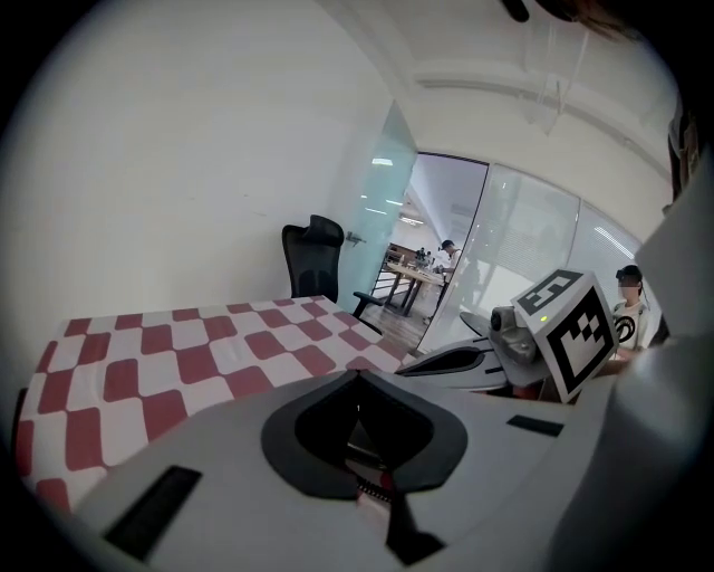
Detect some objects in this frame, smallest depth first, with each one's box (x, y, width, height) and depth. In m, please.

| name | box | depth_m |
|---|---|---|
| black office chair | [282, 214, 101, 120] | 1.091 |
| glass door | [338, 103, 79, 209] | 1.561 |
| wooden table | [385, 263, 59, 53] | 2.617 |

